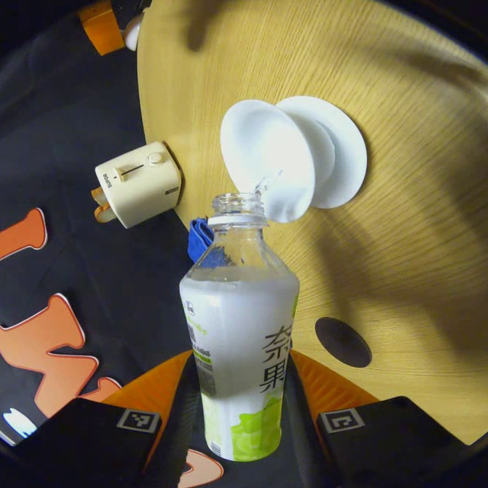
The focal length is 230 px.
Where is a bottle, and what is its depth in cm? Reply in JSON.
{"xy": [240, 286], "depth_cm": 9.3}
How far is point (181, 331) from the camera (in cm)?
57.7
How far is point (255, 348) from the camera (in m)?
0.095
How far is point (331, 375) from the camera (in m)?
0.099
